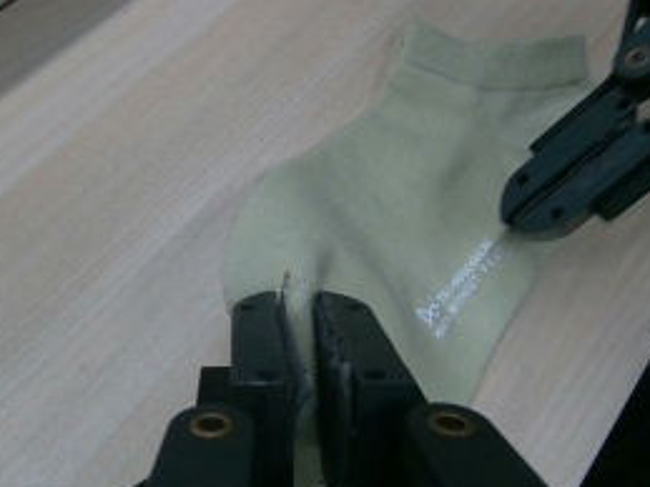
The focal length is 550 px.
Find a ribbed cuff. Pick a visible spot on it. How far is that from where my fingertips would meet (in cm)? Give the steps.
Where the fingertips would meet: at (302, 330), depth ≈ 11.2 cm
Ribbed cuff: at (533, 64), depth ≈ 20.0 cm
Ahead = object depth - fingertip depth = 20.0 - 11.2 = 8.8 cm
Right of the fingertips ≈ 9.4 cm
Down from the fingertips ≈ -9.3 cm
Straight-line distance = √(ahead² + right² + down²) = √(8.8² + 9.4² + (-9.3)²) = 15.9 cm
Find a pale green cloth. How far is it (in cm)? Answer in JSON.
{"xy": [370, 222], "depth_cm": 16.6}
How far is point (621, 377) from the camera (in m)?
0.165
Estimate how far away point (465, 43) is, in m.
0.203
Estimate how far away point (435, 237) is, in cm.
16.9
